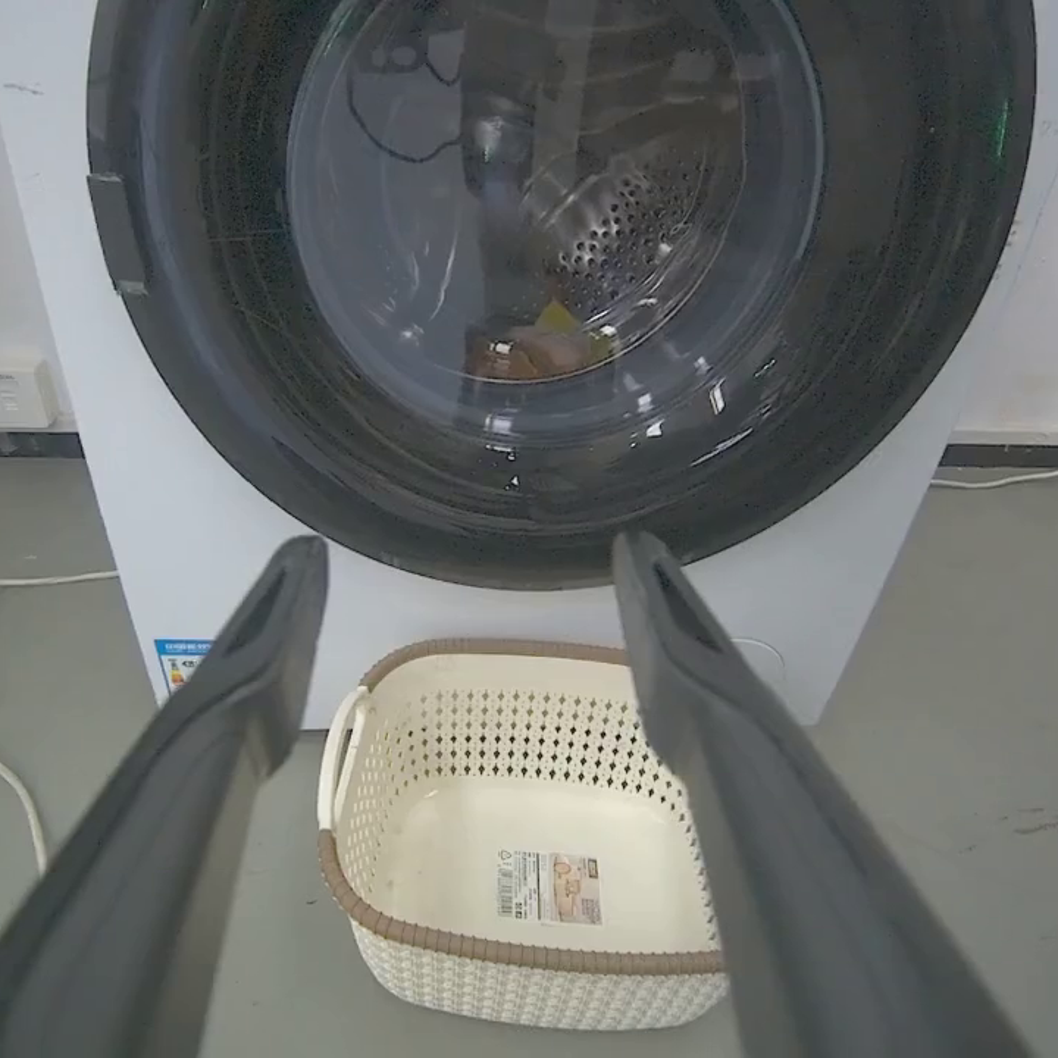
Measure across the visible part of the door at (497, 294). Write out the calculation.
Actual span ≈ 48.7 cm
Opposite edges: (124, 294), (983, 294)
Span in the image = 983 − 124 = 859 px
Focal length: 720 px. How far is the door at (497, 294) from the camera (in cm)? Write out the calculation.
Depth = focal length × actual span ÷ span in the image = 720 × 48.7 ÷ 859 = 40.8 cm
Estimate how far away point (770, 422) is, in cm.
45.6
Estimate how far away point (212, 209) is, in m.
0.391
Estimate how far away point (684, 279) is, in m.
0.467
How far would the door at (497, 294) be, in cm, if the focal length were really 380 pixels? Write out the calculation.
Depth = focal length × actual span ÷ span in the image = 380 × 48.7 ÷ 859 = 21.5 cm
